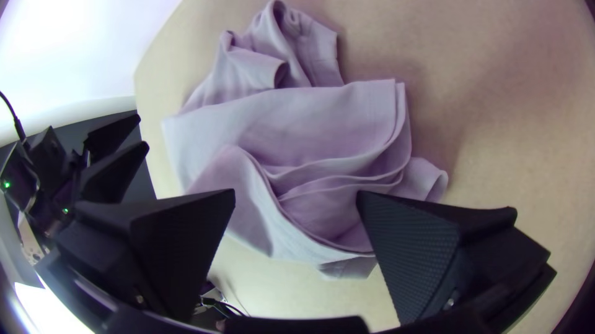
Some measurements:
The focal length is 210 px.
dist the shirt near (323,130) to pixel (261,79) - 5.7 cm
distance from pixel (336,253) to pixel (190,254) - 8.3 cm
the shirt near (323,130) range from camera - 12.2 cm
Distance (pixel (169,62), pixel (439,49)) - 39.1 cm
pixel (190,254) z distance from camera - 6.8 cm
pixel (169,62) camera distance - 31.5 cm
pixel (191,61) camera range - 26.3 cm
